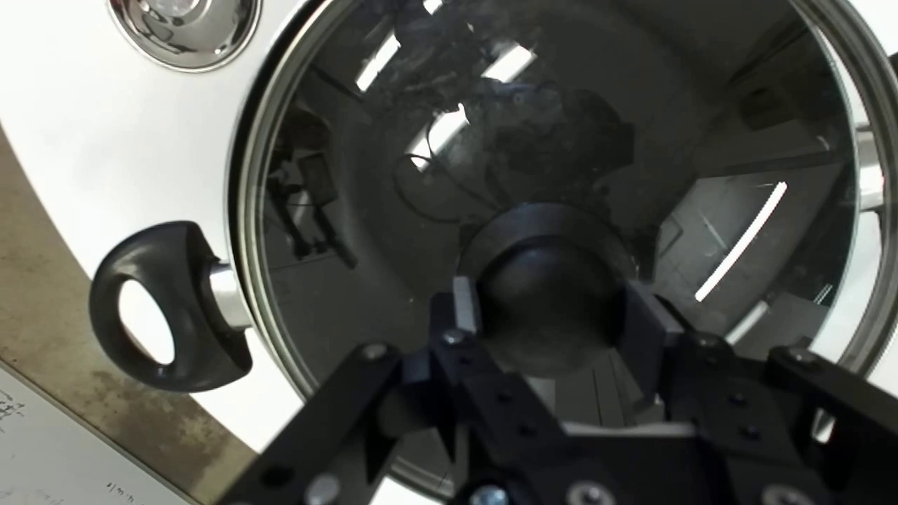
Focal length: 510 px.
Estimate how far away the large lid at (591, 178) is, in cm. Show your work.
Physical size ≈ 24.2 cm
Endpoints: (250, 201), (855, 162)
Size in pixels = √((855 − 250)² + (201 − 162)²) = 606 px
Distance = focal length × physical size / size in pixels = 510 × 24.2 / 606 = 20.4 cm
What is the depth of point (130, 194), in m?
0.34
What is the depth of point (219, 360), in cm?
24.6
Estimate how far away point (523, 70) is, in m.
0.21
